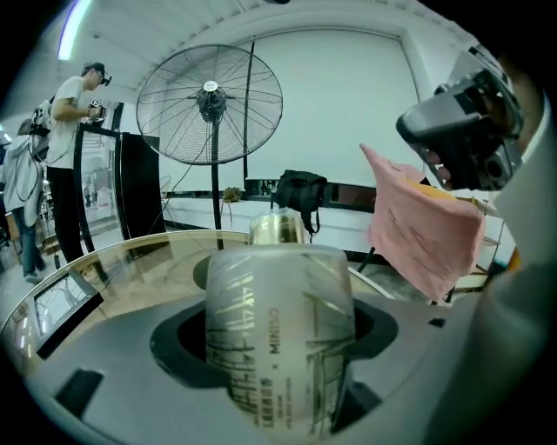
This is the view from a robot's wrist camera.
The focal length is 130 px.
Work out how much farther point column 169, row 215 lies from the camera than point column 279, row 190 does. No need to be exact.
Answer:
50 centimetres
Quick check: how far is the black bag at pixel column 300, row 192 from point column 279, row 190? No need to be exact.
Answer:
18 centimetres
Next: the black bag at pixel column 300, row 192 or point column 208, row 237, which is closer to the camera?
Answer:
point column 208, row 237
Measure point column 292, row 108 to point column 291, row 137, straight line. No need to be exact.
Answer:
31 centimetres
